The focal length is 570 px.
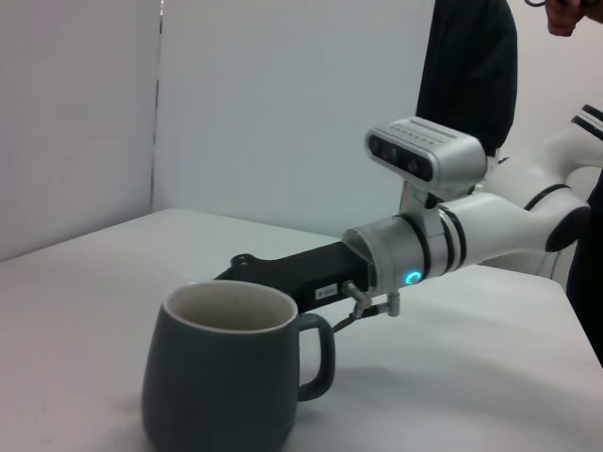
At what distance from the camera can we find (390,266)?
0.414 metres

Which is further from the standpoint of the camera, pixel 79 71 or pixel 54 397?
pixel 79 71

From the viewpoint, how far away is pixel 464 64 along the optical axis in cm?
140.2

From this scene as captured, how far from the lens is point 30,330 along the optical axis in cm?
47.0

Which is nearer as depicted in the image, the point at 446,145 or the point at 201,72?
the point at 446,145

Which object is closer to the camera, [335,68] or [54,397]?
[54,397]

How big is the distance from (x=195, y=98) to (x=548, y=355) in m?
0.604

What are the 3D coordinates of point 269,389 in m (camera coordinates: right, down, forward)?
(-0.014, 0.087, 0.310)

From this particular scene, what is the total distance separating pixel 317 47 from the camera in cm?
81.7

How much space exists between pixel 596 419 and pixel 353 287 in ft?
0.686

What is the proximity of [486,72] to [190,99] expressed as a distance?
82.9 cm

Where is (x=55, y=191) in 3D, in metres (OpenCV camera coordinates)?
(-0.284, -0.044, 0.684)

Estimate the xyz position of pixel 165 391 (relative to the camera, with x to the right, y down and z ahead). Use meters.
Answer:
(-0.069, 0.086, 0.306)

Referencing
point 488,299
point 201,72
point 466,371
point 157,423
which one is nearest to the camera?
point 157,423

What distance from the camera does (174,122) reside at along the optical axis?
0.893 metres

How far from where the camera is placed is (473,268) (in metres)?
0.791

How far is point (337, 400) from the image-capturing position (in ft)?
1.358

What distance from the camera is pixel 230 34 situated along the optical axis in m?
0.837

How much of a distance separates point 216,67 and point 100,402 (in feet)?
1.944

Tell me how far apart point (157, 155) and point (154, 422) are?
0.654 metres

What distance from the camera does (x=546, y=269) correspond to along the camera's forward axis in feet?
5.522

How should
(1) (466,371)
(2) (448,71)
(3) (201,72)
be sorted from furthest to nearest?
(2) (448,71) > (3) (201,72) > (1) (466,371)

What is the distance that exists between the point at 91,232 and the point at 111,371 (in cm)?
39.7
